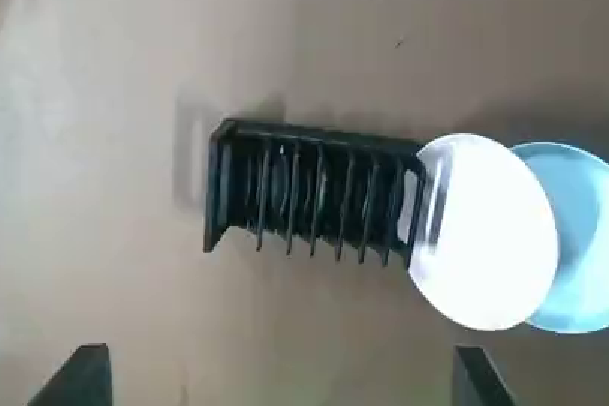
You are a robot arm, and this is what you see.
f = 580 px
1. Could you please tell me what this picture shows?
It shows a black slotted rack on a plain brownish surface with two round, plate-like items at its right end, one white and one light blue.
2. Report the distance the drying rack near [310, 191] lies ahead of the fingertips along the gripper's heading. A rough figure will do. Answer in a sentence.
Depth-wise, along the approach, the drying rack near [310, 191] lies in front of the fingers by 17 inches.
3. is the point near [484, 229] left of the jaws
nope
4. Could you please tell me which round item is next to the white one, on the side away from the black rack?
The light blue one
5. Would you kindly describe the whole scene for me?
A black rack with a row of thin dividers sits on a plain tan-brown surface. Beside it are a bright white round item and a light blue one, which partly overlap in view. Two dark gripper tips can be seen along the bottom edge.
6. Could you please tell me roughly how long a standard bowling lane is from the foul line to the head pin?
About 18 metres (60 feet)
